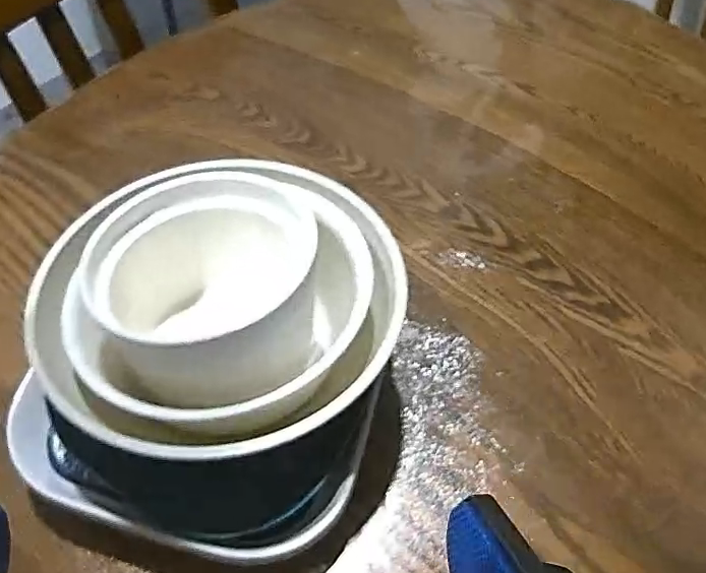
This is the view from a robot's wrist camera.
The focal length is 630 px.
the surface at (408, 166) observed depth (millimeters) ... 372
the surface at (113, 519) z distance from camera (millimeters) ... 202
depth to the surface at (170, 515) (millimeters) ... 197
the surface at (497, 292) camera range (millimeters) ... 310
